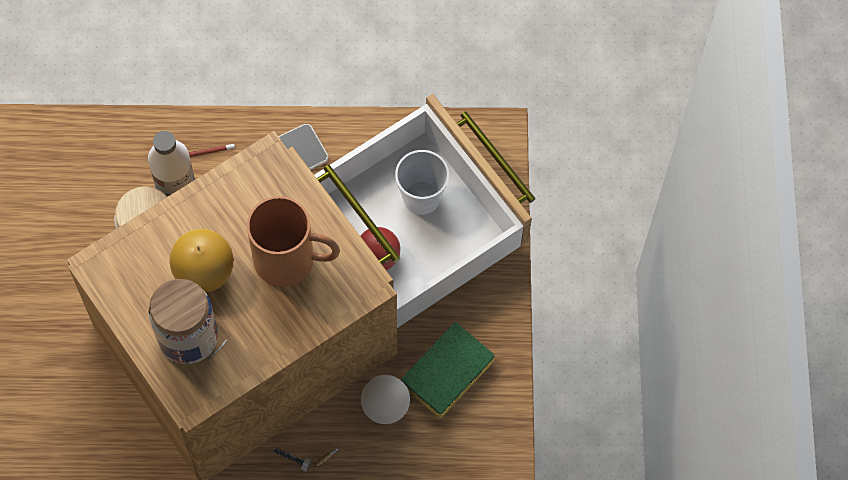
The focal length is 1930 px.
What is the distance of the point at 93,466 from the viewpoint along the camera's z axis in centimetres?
262.1

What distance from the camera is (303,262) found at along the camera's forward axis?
7.985 ft

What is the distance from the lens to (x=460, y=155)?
2.708m

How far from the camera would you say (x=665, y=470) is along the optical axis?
10.036ft

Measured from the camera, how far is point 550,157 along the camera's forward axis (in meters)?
3.552

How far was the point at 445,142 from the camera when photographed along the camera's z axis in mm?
2736

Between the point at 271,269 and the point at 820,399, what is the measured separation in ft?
4.336

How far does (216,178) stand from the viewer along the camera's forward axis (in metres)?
2.533

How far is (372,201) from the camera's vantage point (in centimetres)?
275.6

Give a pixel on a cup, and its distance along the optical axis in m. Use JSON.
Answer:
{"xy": [422, 180], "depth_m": 2.760}

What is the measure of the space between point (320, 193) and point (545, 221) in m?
1.038

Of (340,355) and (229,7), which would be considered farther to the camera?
(229,7)

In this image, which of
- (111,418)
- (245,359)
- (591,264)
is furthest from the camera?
(591,264)

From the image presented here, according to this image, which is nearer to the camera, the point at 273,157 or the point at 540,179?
the point at 273,157

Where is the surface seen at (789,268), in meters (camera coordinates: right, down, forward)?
(0.402, 0.031, 2.122)

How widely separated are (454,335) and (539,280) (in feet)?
2.638

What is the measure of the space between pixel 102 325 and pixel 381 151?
0.484m

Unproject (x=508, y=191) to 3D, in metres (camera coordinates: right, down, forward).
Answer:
(0.117, -0.067, 2.669)

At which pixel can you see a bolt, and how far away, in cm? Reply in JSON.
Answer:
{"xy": [300, 461], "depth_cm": 261.3}
